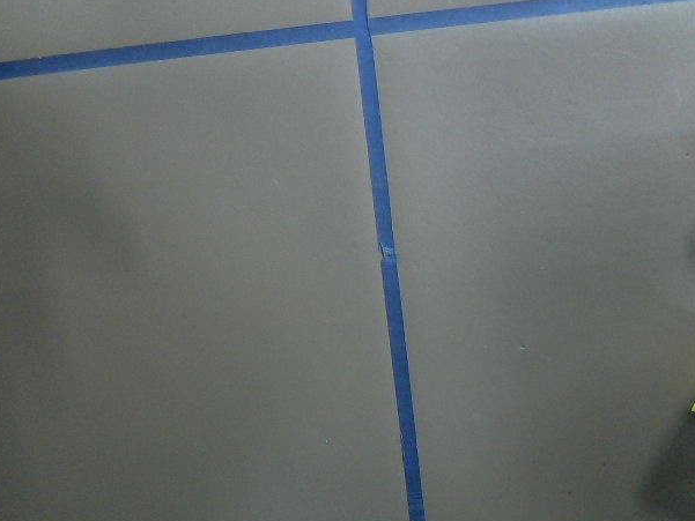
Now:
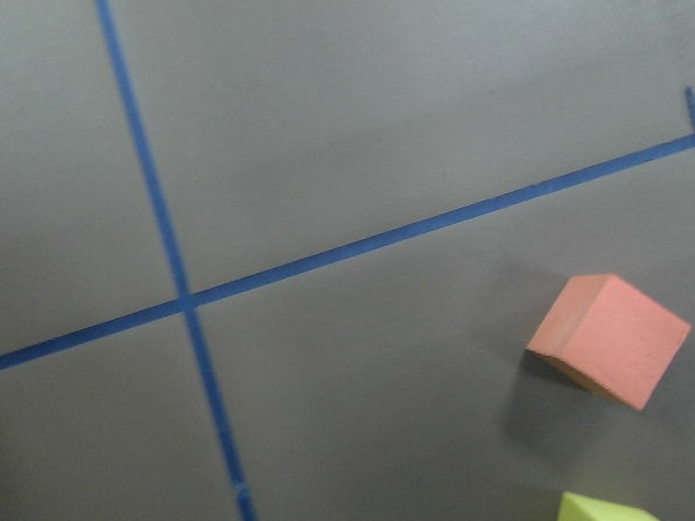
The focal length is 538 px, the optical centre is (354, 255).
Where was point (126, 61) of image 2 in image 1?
out of view
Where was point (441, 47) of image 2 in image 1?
out of view
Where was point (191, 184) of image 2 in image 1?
out of view
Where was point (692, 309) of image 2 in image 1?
out of view
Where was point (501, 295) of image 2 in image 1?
out of view
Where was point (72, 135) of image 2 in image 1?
out of view
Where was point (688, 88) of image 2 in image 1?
out of view
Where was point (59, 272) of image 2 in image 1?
out of view
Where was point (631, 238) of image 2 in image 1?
out of view
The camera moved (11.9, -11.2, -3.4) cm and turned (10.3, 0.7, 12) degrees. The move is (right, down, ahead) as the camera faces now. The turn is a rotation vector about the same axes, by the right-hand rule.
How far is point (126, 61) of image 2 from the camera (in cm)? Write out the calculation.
In image 1: out of view, so can't triangulate
Estimated depth ≈ 38.2 cm
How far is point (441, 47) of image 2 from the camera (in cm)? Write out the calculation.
In image 1: out of view, so can't triangulate
Estimated depth ≈ 39.2 cm
